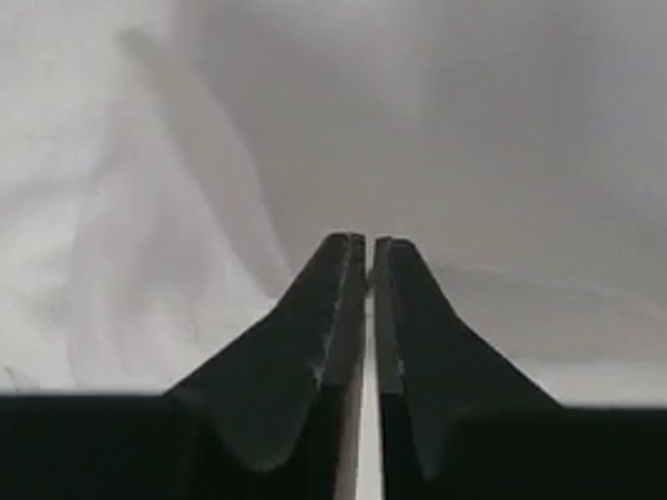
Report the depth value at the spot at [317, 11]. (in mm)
About 189 millimeters.
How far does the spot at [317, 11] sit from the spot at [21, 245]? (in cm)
About 11.4 centimeters.
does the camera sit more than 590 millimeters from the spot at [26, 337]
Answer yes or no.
No.
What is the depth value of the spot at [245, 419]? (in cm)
About 7.9 centimeters.
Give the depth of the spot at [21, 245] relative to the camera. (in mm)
About 259 millimeters.
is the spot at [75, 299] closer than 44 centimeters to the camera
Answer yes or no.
Yes.
